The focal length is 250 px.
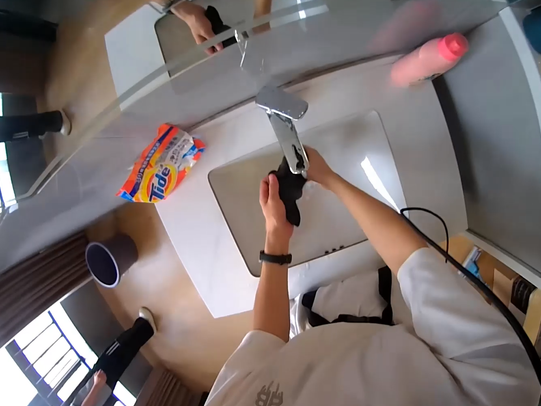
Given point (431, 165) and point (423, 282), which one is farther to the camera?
point (431, 165)

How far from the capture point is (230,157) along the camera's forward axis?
0.587 m

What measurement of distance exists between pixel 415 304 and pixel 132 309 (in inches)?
79.60

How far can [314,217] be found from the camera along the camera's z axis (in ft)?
2.428

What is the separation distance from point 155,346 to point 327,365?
2069mm

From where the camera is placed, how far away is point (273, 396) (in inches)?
10.64

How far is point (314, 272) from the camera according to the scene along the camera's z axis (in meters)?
0.607

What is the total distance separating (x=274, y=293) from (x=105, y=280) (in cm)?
148.1

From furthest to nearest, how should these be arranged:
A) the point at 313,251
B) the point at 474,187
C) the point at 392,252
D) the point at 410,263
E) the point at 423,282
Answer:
the point at 313,251 → the point at 474,187 → the point at 392,252 → the point at 410,263 → the point at 423,282

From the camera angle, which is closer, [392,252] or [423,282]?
[423,282]

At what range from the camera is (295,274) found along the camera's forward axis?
2.073ft

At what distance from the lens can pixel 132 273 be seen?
1605 millimetres

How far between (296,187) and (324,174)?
0.230ft

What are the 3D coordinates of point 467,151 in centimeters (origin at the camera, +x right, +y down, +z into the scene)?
(52.1, -14.1, 50.1)

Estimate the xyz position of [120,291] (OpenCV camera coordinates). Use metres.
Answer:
(-1.179, 0.679, 1.608)

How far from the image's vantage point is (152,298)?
1644 mm

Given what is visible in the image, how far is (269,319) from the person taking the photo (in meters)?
0.419

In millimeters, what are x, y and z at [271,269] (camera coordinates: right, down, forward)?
(2, 126, 460)

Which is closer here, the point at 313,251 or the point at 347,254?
the point at 347,254

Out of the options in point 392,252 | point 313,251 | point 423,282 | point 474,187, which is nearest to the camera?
point 423,282

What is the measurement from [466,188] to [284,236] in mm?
494

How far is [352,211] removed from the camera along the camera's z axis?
46.2 cm

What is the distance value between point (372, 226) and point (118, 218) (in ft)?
5.410
